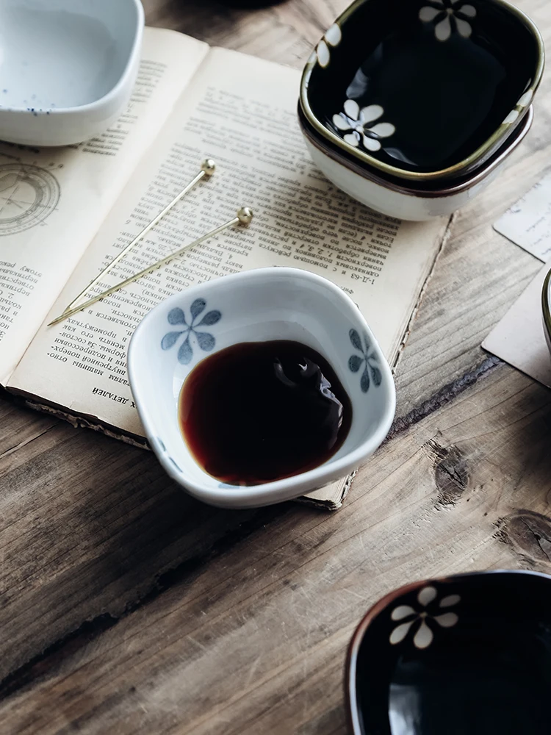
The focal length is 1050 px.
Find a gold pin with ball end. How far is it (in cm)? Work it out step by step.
Position in the image: (237, 220)
Edge pixels: (48, 325), (252, 211)
Size in pixels = √((252 - 48)² + (325 - 211)²) = 234 px
True size ≈ 9.4 cm
Depth = focal length · true size / size in pixels = 1050 · 9.4 / 234 = 42.2 cm
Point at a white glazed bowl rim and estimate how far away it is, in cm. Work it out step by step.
Position in the image: (286, 483)
Edge pixels: (128, 366), (381, 441)
Size in pixels = √((381 - 128)² + (441 - 366)²) = 264 px
True size ≈ 8.4 cm
Depth = focal length · true size / size in pixels = 1050 · 8.4 / 264 = 33.4 cm
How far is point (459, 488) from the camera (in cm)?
37.4
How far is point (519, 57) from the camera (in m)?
0.420
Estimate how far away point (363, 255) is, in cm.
41.8
